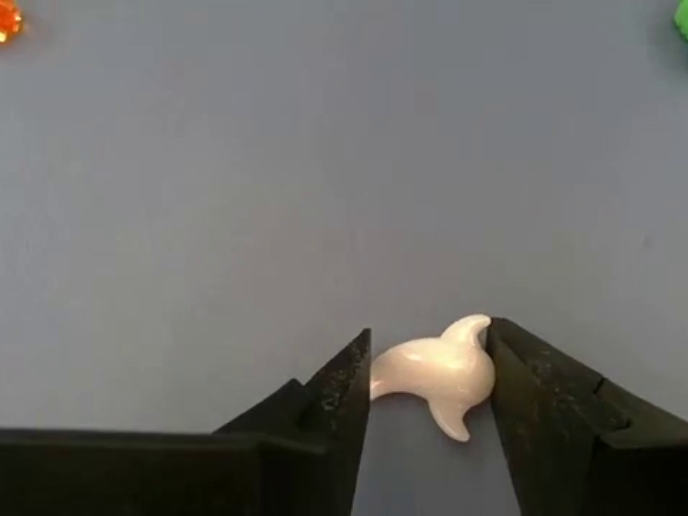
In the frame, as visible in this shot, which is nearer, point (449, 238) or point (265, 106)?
point (449, 238)

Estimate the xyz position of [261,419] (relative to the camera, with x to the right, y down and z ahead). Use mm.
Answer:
(-11, 22, 62)

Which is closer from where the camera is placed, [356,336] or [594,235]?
[356,336]

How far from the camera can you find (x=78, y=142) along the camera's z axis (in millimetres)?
155

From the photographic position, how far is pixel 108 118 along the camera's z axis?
0.517ft

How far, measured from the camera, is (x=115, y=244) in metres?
0.14

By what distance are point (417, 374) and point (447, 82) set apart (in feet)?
0.30

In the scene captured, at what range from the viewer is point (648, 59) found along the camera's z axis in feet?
0.45

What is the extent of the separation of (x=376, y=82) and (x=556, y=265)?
8.0cm

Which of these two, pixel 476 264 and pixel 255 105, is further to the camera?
pixel 255 105

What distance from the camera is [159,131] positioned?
0.500 ft

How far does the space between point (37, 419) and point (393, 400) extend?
0.09m

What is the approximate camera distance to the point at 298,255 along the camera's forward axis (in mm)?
127

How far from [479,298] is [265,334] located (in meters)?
0.06

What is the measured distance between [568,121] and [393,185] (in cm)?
5.5

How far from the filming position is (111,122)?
157 millimetres

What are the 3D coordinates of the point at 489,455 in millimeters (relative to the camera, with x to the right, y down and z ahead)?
(33, 44, 101)

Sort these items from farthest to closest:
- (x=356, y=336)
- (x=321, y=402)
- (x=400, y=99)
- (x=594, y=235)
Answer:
(x=400, y=99) > (x=594, y=235) > (x=356, y=336) > (x=321, y=402)

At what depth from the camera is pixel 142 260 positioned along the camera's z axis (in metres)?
0.13

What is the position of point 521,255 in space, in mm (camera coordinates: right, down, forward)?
(46, -1, 118)

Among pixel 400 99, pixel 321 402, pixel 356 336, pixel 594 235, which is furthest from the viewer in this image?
pixel 400 99

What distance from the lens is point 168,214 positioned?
0.456 feet

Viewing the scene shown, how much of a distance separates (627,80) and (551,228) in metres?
0.06
